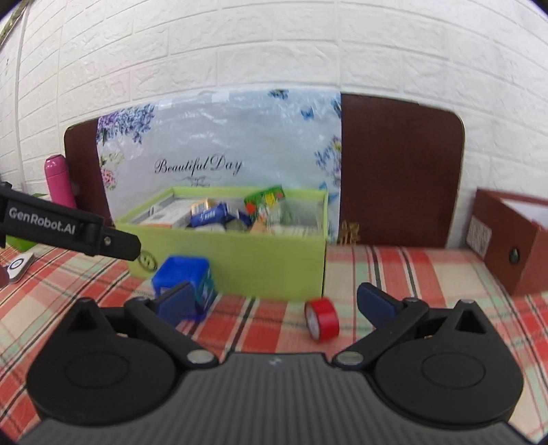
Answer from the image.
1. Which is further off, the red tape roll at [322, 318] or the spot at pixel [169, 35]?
The spot at pixel [169, 35]
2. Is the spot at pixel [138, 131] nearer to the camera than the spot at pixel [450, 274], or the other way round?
The spot at pixel [450, 274]
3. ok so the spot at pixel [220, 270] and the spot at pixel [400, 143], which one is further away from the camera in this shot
The spot at pixel [400, 143]
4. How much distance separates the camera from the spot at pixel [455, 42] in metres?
0.269 meters
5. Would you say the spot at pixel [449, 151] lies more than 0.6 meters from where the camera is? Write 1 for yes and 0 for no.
0
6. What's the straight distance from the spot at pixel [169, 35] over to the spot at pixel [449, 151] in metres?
0.537 meters
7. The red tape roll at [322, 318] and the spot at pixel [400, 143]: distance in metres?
0.286 meters
